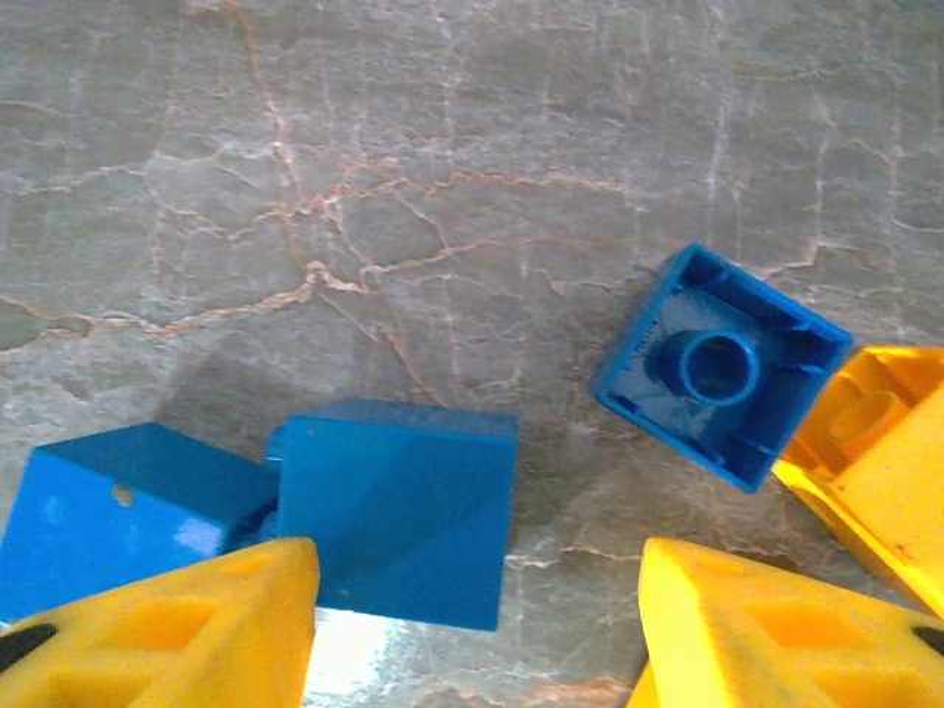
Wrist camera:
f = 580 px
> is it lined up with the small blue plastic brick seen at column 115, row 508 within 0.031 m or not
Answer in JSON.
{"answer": false}
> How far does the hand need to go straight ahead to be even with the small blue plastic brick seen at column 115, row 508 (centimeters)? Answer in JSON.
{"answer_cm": 0.7}
